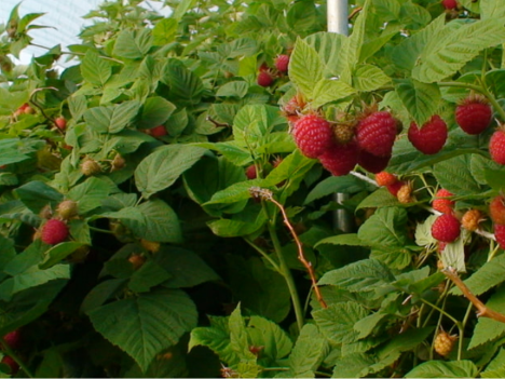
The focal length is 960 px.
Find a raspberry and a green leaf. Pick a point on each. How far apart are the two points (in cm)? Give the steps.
Raspberry: at (377, 133), depth ~ 51.2 cm
Green leaf: at (146, 323), depth ~ 70.6 cm
Difference in the image plane ~ 20.6 cm
Depth difference = 70.6 - 51.2 = 19.4 cm
Straight-line distance = sqrt(difference in the image plane**2 + depth difference**2) = sqrt(20.6**2 + 19.4**2) = 28.3 cm
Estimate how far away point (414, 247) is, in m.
0.689
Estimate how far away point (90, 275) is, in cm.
78.7
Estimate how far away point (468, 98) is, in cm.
56.2
